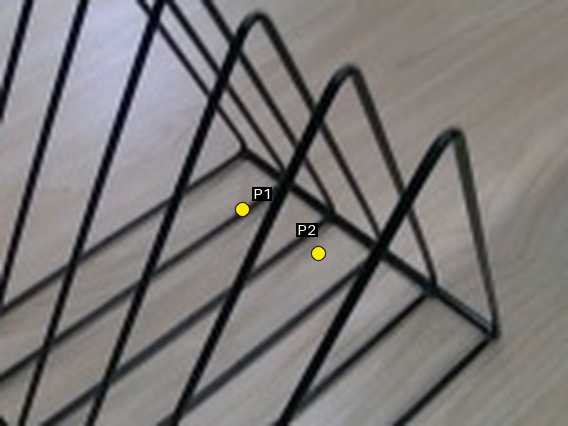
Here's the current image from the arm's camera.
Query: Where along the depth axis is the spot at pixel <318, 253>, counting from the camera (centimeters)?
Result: 39.1
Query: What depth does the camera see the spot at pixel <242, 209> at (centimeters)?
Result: 40.0
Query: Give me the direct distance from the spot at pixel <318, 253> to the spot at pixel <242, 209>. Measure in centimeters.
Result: 4.4
